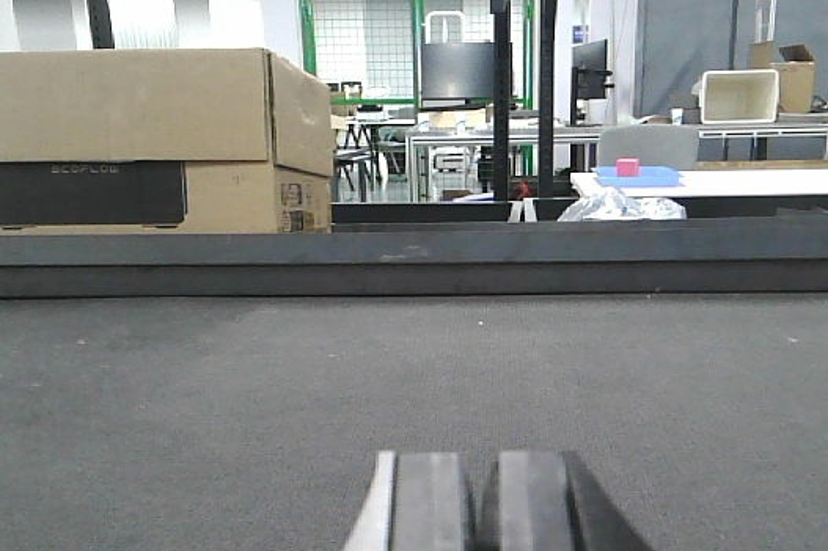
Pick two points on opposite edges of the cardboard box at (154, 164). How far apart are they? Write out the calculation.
True size ≈ 21.4 cm
Opposite edges: (153, 51), (155, 230)
Size in pixels = √((155 - 153)² + (230 - 51)²) = 179 px
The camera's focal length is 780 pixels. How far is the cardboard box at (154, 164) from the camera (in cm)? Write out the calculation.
Distance from the camera = focal length × true size / size in pixels = 780 × 21.4 / 179 = 93.3 cm
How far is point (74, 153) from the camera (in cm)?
95.4
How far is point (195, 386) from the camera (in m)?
0.670
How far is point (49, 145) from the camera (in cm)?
95.4
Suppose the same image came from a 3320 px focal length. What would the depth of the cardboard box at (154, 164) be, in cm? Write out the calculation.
Distance from the camera = focal length × true size / size in pixels = 3320 × 21.4 / 179 = 396.9 cm
